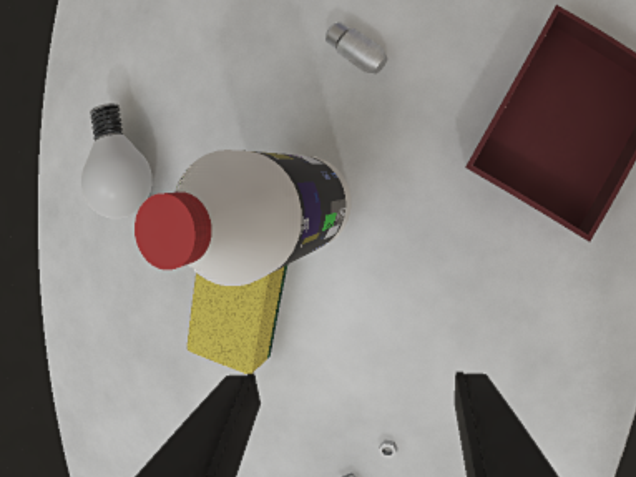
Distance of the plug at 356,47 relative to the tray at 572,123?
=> about 152 millimeters
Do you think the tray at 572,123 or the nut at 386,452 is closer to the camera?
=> the tray
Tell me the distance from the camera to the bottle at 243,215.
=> about 209 millimeters
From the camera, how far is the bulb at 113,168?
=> about 337 millimeters
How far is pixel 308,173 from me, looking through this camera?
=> about 271 millimeters
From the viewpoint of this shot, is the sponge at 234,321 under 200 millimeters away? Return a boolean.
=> false
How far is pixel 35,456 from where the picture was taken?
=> about 1818 millimeters
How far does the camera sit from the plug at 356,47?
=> about 303 millimeters
